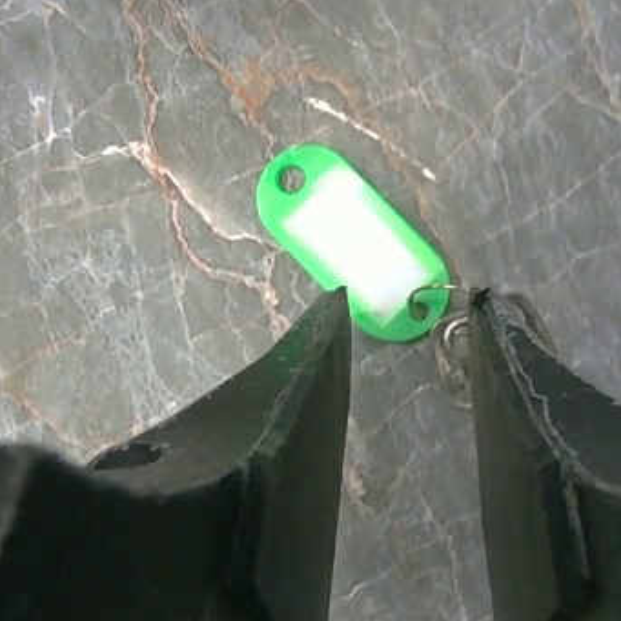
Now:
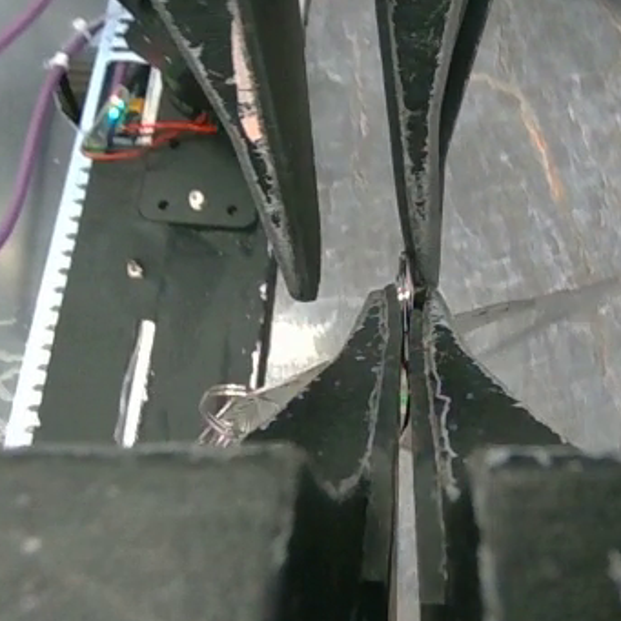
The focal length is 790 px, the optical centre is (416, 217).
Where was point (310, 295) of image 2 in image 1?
moved
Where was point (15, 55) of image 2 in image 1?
out of view
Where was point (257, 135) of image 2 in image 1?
moved
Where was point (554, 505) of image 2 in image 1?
on the gripper
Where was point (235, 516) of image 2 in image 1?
on the gripper
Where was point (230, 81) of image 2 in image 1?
moved
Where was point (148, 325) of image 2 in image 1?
out of view
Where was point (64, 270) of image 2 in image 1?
out of view
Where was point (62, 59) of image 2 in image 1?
out of view
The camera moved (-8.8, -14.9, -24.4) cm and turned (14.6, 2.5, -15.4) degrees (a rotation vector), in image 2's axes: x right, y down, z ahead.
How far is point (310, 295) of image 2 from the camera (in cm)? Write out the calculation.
Same point in image 1: it moved, so can't triangulate
Depth by eye: about 16.0 cm
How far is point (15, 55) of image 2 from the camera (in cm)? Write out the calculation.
Same point in image 1: out of view, so can't triangulate
Depth by eye: about 49.8 cm
